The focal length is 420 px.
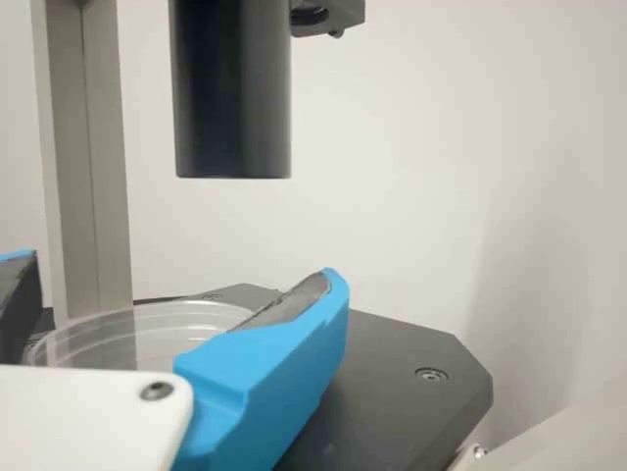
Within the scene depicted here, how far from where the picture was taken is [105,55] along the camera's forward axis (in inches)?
9.73

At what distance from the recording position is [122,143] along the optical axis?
264 mm

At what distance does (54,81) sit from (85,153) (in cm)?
4.0

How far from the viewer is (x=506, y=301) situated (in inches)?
16.03

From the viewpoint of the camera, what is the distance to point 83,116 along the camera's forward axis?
9.70 inches

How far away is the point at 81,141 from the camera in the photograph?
24.9 cm

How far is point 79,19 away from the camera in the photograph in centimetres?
23.4

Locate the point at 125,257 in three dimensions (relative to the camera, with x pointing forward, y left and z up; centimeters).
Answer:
(25.7, 11.3, -1.4)

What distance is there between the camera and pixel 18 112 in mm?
801

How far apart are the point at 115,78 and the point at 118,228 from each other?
0.090 metres

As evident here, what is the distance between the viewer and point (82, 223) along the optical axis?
0.844 ft

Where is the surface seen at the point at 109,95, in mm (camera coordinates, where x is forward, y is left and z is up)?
(254, 120, 82)

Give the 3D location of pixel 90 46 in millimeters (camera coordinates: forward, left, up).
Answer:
(241, 125, 105)

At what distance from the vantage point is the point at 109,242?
0.271 metres

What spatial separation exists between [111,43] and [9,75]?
0.715 metres
